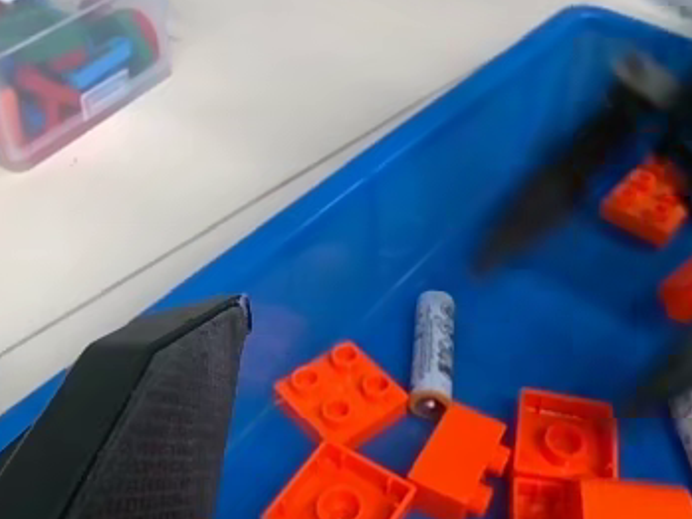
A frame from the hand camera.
(1) which is nearer, point x=459, y=337 or point x=167, y=496
Solution: point x=167, y=496
(2) which is nearer, point x=318, y=155 or point x=387, y=393
Solution: point x=387, y=393
(3) From this vantage point, how far off is point x=342, y=262? Give it in millimetres. Leave out the unit.
Solution: 253
(4) From this vantage point, how far off is point x=310, y=448? Give it in millimetres. Leave out the unit.
Solution: 236
(5) For this image, determine the depth of point x=542, y=375. Give it in millimetres. Leave out the unit.
Solution: 257
(6) How long would a straight line from point x=310, y=448 to point x=459, y=337 be? Give it in millimetres. Leave out the unit.
Solution: 66
(7) What is the true 3D distance from point x=318, y=155 to point x=342, y=262? Give it in millimetres. Leave out the unit.
Solution: 120
